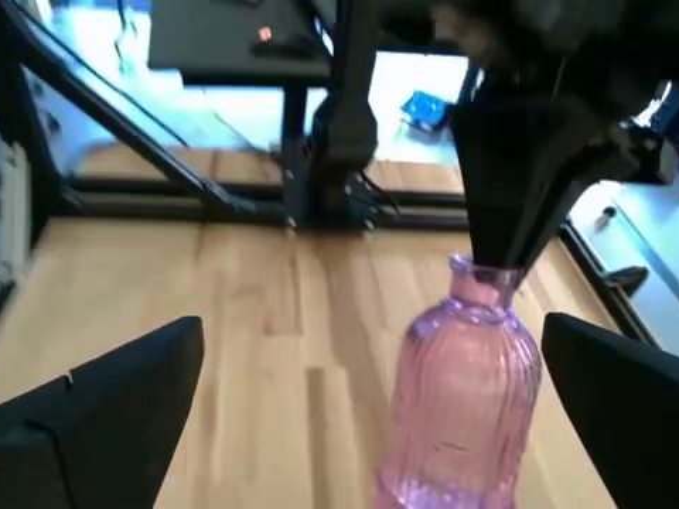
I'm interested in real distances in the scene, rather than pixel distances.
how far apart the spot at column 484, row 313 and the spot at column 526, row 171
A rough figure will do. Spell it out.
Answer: Six centimetres.
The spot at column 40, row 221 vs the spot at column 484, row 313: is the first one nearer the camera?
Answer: No.
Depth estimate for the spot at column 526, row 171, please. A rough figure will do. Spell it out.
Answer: Eighteen centimetres.
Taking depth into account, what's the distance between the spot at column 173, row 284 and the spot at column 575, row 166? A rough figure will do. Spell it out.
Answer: Forty-six centimetres.
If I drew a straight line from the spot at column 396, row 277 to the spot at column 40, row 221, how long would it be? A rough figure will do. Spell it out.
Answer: Forty-seven centimetres.
